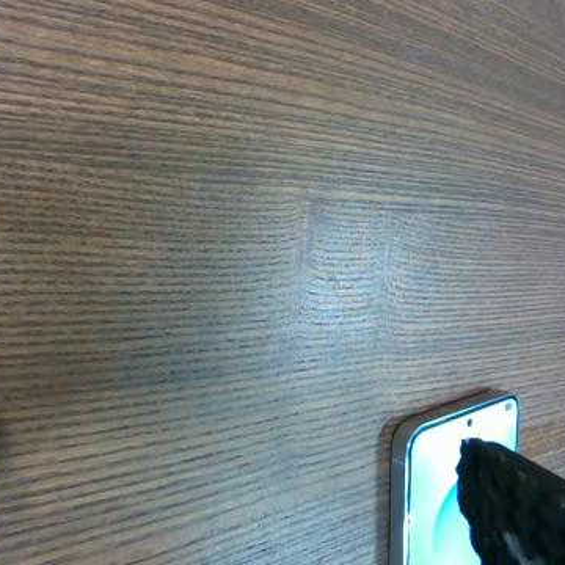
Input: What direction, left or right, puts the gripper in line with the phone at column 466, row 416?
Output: right
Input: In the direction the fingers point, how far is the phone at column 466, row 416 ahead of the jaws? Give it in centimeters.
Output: 7.8
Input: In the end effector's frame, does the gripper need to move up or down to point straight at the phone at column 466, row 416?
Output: down
